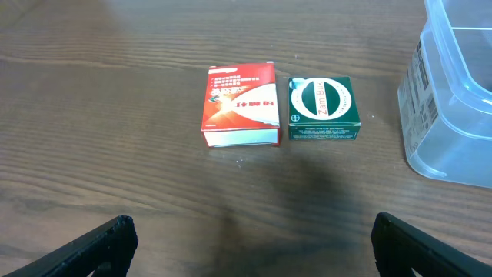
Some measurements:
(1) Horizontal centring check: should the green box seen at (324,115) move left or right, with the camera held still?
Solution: left
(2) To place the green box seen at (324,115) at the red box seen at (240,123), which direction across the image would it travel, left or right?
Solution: left
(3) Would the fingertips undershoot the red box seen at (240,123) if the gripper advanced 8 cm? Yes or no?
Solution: Yes
